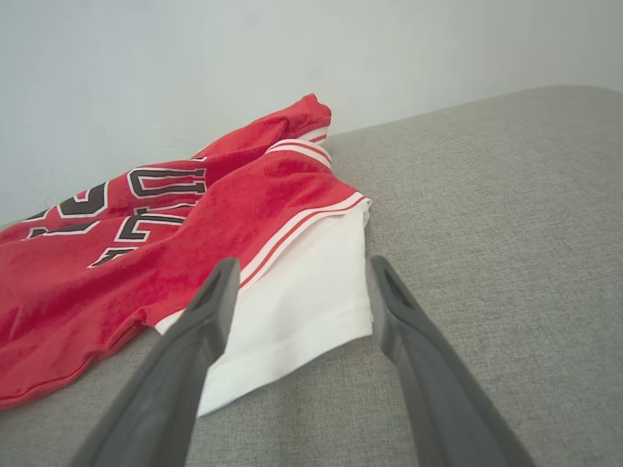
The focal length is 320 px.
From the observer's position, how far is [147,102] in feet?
1.849

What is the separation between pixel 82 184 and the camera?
64.2cm

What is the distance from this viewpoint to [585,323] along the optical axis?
5.50 inches

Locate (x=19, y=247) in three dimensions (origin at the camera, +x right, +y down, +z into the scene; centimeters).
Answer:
(-21.2, 1.0, 22.4)

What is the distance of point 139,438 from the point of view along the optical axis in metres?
0.053

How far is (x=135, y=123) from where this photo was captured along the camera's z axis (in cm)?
58.2

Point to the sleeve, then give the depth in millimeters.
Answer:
(300, 286), 177 millimeters

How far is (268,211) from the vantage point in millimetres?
230

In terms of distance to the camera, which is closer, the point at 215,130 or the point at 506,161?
the point at 506,161

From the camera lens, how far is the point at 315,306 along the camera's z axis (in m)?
0.161

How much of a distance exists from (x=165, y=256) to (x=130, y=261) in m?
0.022

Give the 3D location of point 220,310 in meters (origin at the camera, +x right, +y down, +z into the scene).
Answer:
(-0.025, 0.022, 0.087)

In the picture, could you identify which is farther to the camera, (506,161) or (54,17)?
(54,17)

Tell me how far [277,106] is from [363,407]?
0.526 meters

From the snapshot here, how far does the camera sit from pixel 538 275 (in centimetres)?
16.5

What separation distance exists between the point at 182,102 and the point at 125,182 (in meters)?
0.376

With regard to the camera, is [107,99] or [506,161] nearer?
[506,161]

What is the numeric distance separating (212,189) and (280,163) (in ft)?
0.176
